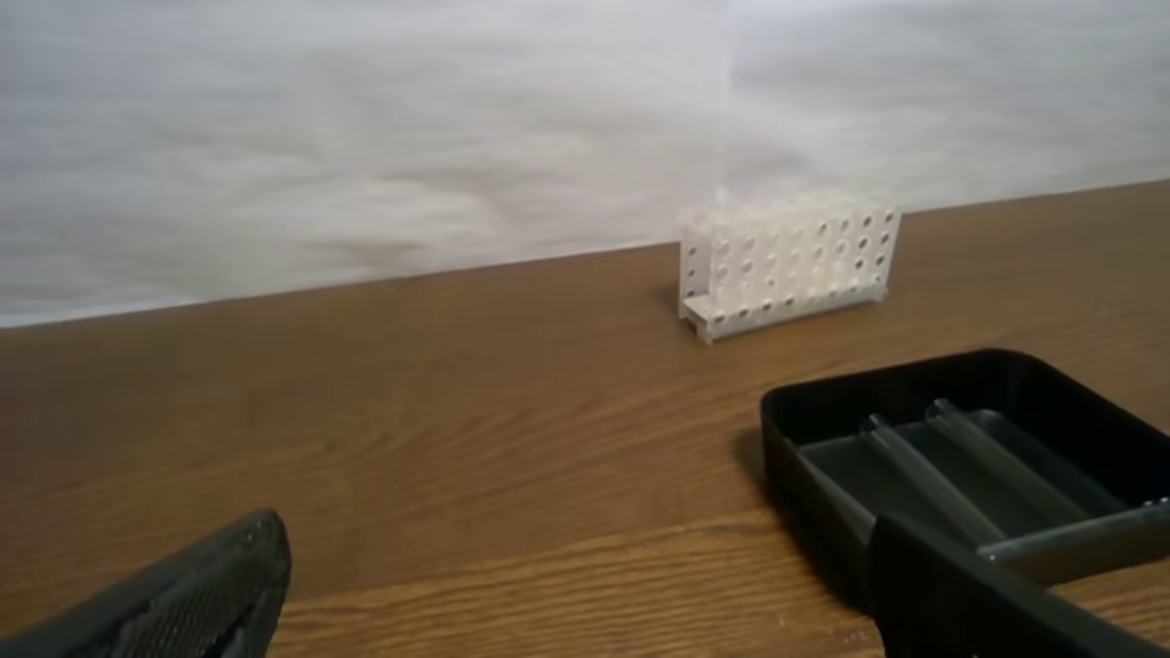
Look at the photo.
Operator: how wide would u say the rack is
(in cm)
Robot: 9.8 cm
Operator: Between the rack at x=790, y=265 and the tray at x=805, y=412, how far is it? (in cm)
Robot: 16.6 cm
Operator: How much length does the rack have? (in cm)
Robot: 18.8 cm
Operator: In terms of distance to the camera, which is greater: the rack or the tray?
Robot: the rack
